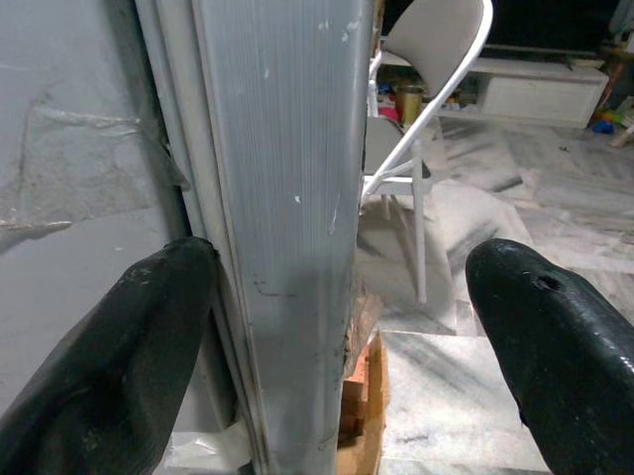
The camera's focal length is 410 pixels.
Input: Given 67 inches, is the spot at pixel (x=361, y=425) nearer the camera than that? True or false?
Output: True
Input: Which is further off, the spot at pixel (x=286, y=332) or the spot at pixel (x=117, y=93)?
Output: spot at pixel (x=286, y=332)
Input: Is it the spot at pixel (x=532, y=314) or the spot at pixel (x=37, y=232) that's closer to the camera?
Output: spot at pixel (x=532, y=314)
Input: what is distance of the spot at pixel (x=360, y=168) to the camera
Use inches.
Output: 3.7
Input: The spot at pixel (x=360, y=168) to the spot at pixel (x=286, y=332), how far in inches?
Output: 2.0
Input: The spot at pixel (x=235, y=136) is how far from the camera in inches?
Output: 3.1
